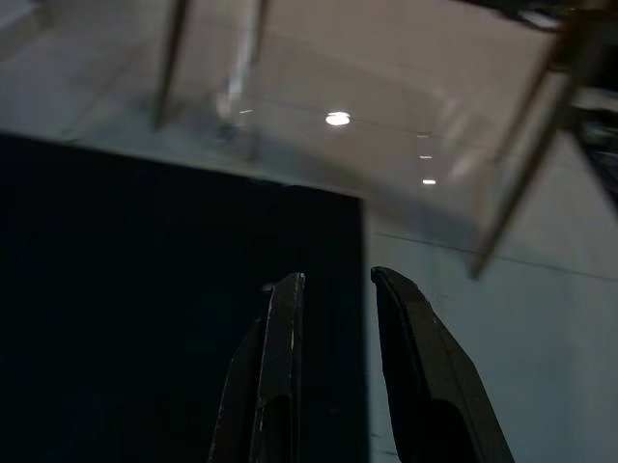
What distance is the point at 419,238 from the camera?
1018 mm

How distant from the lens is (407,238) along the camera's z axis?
3.311ft

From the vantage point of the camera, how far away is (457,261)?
996mm

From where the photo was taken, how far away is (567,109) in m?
0.776

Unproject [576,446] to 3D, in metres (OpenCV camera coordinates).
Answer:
(0.536, 0.438, 0.788)

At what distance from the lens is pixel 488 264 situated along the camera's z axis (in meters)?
0.932

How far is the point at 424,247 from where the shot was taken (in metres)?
1.002

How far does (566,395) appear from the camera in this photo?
0.839 m

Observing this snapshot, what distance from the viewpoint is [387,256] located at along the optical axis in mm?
961

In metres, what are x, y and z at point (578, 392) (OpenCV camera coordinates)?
(0.584, 0.356, 0.849)

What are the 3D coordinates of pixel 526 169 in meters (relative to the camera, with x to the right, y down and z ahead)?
(0.462, -0.125, 0.830)

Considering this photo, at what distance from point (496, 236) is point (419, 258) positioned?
18.3cm

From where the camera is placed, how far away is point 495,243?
0.899 m
